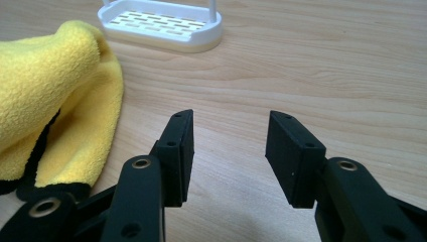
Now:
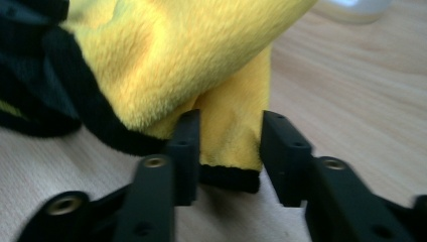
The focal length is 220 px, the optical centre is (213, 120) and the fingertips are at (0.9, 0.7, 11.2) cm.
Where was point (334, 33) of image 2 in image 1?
[182, 63]
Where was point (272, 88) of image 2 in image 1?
[123, 118]
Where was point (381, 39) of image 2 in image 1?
[217, 59]
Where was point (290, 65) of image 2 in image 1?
[143, 96]
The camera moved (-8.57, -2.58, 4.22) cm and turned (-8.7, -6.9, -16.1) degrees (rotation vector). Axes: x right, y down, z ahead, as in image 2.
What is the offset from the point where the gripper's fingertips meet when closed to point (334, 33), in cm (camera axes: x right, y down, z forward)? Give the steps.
Same point in image 1: (182, 63)
Lens distortion: small
With the camera's turn undone = (182, 63) rotated by (8.7, 6.9, 16.1) degrees = (230, 23)
Parallax in x = 230 - 334 = -104 px
Pixels from centre = 230 - 213 = 17 px
Depth = (focal length × move right - pixels from centre × move ahead) / parallax = (220 × (-8.57) - 17 × 4.22) / (-104) = (-1885.4 - 71.74) / (-104) = -1957.14 / (-104) = 18.8 cm
Right of the camera ≈ 10.5 cm
Down from the camera ≈ -7.5 cm
From the fingertips = (right, down, depth) - fingertips = (10.5, -7.5, 18.8) - (0.9, 0.7, 11.2) = (9.6, -8.2, 7.6) cm
If I closed now, would that point be between the fingertips? no
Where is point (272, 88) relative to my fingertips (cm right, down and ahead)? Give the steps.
Same point in image 1: (123, 118)
Lens distortion: small
With the camera's turn undone = (123, 118) rotated by (8.7, 6.9, 16.1) degrees = (159, 64)
Parallax in x = 159 - 272 = -113 px
Pixels from centre = 159 - 213 = -54 px
Depth = (focal length × move right - pixels from centre × move ahead) / parallax = (220 × (-8.57) - (-54) × 4.22) / (-113) = (-1885.4 - (-227.88)) / (-113) = -1657.52 / (-113) = 14.7 cm
Right of the camera = (x - centre x) × depth / focal length = (272 - 213) × 14.7 / 220 = 3.9 cm
Down from the camera = (y - centre y) × depth / focal length = (88 - 120) × 14.7 / 220 = -2.1 cm
From the fingertips = (right, down, depth) - fingertips = (3.9, -2.1, 14.7) - (0.9, 0.7, 11.2) = (3.0, -2.8, 3.5) cm
If I closed now, would that point be between the fingertips? no
